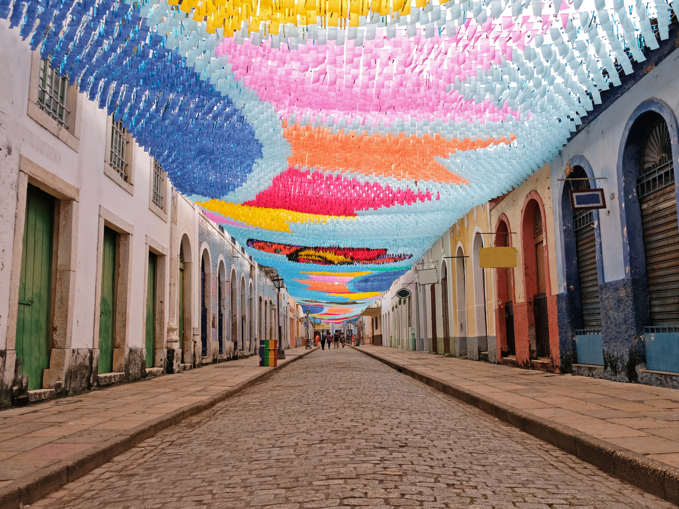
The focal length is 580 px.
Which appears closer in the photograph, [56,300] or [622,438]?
[622,438]

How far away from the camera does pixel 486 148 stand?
9963mm

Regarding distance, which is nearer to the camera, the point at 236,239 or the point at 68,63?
the point at 68,63

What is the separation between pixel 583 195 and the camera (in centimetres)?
916

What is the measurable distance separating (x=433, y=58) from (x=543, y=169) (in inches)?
272

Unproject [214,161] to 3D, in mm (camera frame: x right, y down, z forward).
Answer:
(-2265, -1683, 10507)

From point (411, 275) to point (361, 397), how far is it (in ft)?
77.7

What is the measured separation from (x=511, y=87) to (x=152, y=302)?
989 cm

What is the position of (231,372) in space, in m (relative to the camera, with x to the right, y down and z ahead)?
(-2.73, 2.98, 14.66)

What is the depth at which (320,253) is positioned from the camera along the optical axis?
67.4ft

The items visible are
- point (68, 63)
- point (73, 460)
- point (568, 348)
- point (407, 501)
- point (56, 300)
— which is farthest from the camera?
point (568, 348)

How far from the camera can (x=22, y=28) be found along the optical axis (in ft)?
20.3

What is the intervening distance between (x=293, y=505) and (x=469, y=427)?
131 inches

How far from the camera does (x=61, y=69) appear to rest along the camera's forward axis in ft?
23.3

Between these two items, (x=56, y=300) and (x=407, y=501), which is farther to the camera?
(x=56, y=300)

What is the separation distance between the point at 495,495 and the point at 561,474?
87cm

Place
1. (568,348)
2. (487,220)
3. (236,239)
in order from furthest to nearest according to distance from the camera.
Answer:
(236,239), (487,220), (568,348)

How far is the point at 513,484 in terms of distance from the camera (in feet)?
12.6

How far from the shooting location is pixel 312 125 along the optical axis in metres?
8.62

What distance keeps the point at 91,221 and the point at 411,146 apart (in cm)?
553

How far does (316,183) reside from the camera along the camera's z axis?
11.5 metres

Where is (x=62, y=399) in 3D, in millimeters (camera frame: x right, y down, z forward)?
(-4024, 2103, 8406)

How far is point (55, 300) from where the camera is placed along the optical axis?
8918 mm
